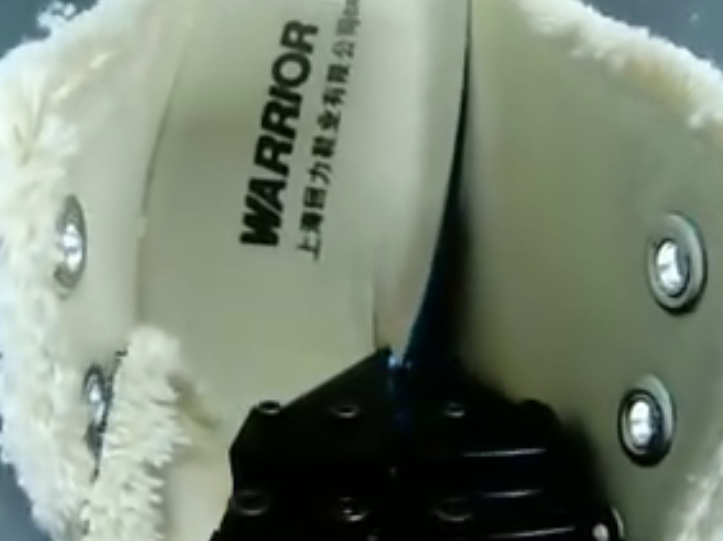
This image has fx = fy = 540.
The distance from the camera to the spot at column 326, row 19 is 0.09 metres.
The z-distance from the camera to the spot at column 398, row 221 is 0.10 metres.
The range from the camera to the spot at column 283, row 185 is 0.10 metres.
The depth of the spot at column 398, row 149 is 0.10 metres.
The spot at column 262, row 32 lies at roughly 0.09 metres from the camera.
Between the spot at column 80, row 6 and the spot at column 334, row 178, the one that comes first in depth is the spot at column 334, row 178.
